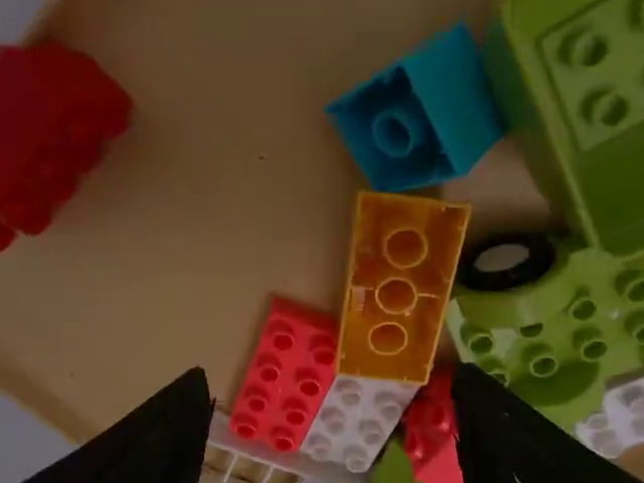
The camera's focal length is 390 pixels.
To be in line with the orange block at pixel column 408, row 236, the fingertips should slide 1 inch right.
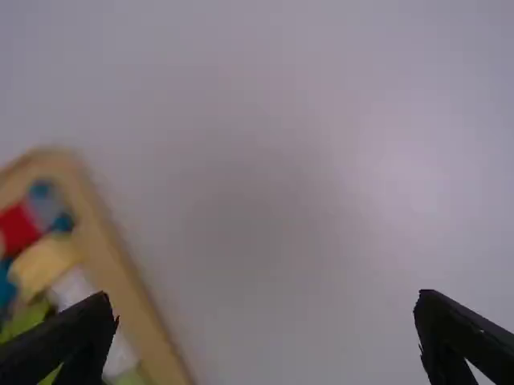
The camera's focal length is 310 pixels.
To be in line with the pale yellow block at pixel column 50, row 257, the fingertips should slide 7 inches left.
